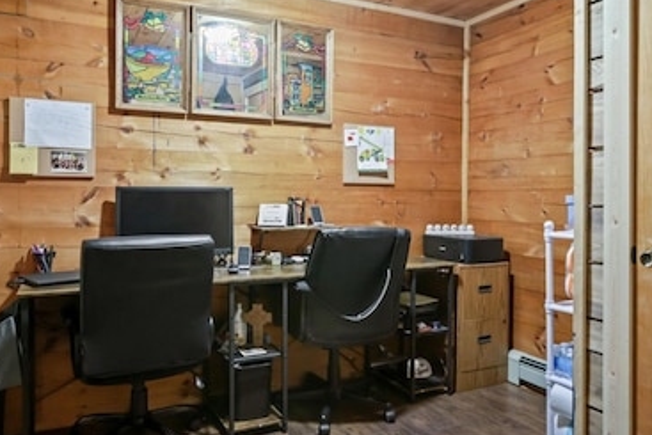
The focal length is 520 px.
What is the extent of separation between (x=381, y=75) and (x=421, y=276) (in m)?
1.32

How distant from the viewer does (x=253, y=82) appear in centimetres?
292

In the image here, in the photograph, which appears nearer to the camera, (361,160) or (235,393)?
(235,393)

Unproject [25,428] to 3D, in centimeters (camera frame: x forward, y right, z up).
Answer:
(208, -120, -84)

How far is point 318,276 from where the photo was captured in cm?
242

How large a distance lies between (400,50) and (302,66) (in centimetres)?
74

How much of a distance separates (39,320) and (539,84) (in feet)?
9.87

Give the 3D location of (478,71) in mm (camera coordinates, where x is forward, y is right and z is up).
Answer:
(3532, 1047, 1006)

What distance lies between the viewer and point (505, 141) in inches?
131

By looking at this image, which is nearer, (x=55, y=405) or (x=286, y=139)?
(x=55, y=405)

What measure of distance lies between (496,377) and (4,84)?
313cm

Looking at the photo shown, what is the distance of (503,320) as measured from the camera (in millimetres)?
3208

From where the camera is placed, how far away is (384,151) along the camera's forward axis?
3.34 meters

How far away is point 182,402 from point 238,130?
152 cm

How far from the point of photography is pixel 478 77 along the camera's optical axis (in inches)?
139

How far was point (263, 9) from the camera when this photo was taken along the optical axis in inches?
116

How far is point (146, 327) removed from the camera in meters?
2.05

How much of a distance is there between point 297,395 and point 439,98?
213cm

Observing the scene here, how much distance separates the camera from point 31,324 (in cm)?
209

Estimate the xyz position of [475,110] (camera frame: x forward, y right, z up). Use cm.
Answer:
(357, 103, 74)
